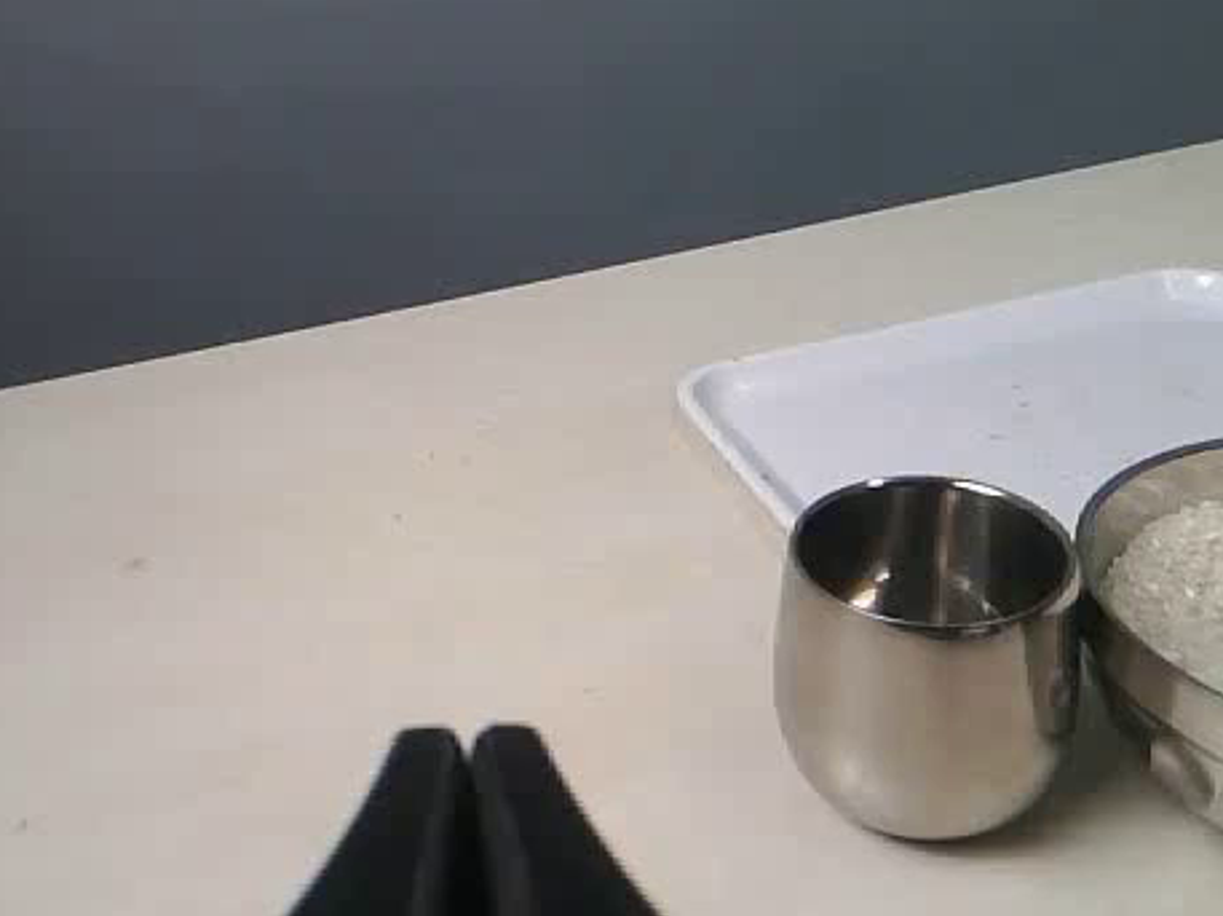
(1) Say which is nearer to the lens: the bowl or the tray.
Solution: the bowl
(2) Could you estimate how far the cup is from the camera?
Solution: 32.4 centimetres
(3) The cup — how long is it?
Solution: 10.7 centimetres
